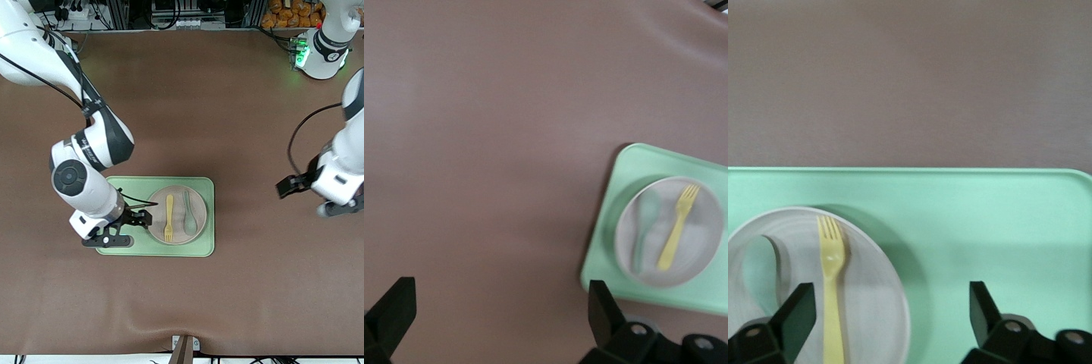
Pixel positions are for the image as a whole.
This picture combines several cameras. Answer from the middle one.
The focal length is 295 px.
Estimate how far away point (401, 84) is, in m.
0.417
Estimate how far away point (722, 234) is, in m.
0.515
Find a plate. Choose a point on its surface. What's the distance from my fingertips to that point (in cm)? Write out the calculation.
Where the fingertips would meet: pixel (502, 296), depth: about 16.4 cm
Plate: pixel (701, 227), depth: about 51.5 cm
Ahead = object depth - fingertip depth = 51.5 - 16.4 = 35.1 cm
Right of the fingertips: about 32.8 cm
Down from the fingertips: about 1.3 cm
Total distance = sqrt(ahead^2 + right^2 + down^2) = sqrt(35.1^2 + 32.8^2 + 1.3^2) = 48.1 cm
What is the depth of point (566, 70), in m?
0.446
